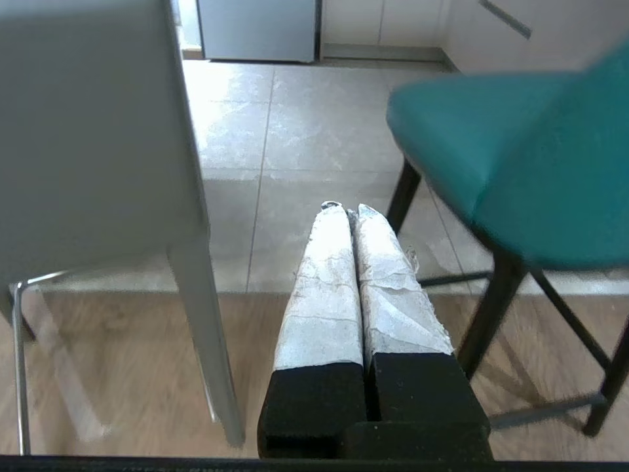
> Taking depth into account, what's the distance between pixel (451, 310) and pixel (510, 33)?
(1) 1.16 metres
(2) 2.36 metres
1
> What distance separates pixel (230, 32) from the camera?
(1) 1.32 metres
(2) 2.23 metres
2
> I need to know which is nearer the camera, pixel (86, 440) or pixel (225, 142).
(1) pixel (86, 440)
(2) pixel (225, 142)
1
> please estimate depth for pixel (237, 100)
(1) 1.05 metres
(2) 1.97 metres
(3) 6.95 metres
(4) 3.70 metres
2
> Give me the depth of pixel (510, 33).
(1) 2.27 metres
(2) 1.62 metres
2
